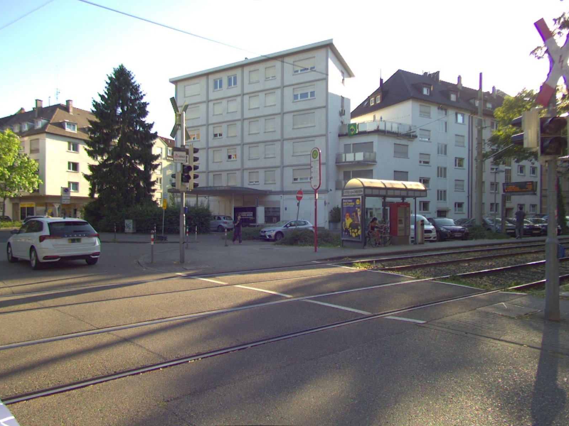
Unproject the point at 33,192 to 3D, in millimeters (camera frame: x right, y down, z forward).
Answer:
(-34595, -2754, 46602)

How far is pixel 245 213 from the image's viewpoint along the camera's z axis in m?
37.0

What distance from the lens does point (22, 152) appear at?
47883mm

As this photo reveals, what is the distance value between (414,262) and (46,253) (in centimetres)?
1178

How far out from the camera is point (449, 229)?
70.9 ft

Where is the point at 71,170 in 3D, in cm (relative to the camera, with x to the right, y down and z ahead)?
(-3180, -612, 5087)

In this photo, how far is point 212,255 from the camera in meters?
13.7

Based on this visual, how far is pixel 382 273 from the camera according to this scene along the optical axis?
9.33 m

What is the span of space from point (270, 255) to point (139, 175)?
21754 millimetres

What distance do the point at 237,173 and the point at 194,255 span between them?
2952 centimetres

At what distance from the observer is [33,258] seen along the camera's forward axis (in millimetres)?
9475

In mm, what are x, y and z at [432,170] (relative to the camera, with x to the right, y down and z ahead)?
(17575, -4971, 43581)

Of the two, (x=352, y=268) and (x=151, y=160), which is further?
(x=151, y=160)

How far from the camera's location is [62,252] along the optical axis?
914 centimetres

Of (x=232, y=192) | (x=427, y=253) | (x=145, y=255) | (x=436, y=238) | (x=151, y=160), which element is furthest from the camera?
(x=232, y=192)

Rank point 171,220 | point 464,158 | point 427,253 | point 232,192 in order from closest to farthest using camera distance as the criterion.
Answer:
1. point 427,253
2. point 171,220
3. point 232,192
4. point 464,158

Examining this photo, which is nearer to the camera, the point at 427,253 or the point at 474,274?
the point at 474,274

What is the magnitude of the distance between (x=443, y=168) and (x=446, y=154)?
5.57 ft

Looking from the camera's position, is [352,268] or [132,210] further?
[132,210]

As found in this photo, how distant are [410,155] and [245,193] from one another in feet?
64.3

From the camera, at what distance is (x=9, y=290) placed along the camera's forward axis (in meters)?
6.79

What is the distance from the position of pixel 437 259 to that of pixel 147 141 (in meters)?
26.9

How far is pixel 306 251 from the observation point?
47.6ft
